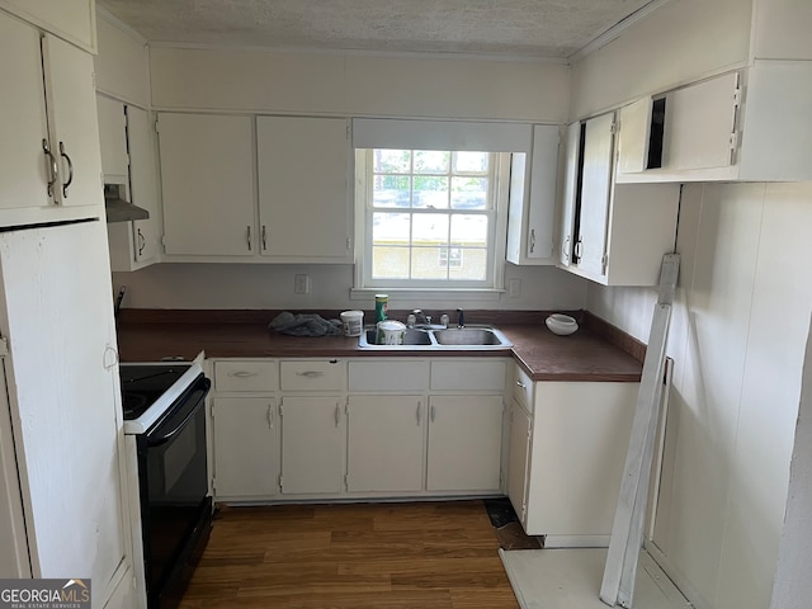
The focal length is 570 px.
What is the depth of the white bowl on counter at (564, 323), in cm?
321.6
